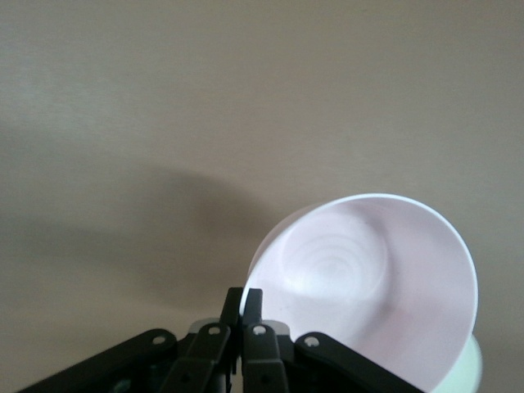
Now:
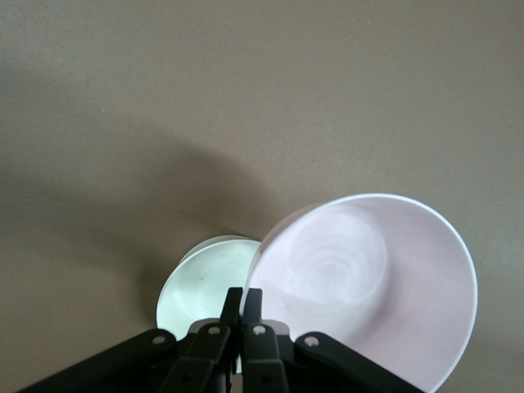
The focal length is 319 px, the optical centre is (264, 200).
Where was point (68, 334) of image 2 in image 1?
out of view
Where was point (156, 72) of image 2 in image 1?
[330, 193]
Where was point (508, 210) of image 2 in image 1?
out of view
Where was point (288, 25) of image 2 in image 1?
[422, 133]
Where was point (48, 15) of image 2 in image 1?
[254, 171]
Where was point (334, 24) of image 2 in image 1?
[457, 123]
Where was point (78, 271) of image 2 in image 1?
hidden
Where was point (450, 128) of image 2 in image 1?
out of view
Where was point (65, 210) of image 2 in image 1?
hidden
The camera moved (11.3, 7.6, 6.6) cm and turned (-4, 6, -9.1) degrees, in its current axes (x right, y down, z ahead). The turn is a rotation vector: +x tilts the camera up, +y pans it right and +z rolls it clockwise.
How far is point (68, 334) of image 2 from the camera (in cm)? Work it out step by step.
Match in image 1: out of view, so can't triangulate
Estimated depth ≈ 26.0 cm
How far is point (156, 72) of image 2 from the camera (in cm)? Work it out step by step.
Match in image 1: (330, 193)
Lens distortion: small
Corrected for the turn = (330, 193) rotated by (4, -6, 9.1) degrees = (298, 179)
Parallax in x = 298 − 156 = 142 px
Pixels from centre = 298 − 264 = 34 px
Depth = (focal length × move right − pixels from centre × move ahead) / parallax = (319 × 11.3 − 34 × 6.6) / 142 = (3604.7 − 224.4) / 142 = 3380.3 / 142 = 23.8 cm
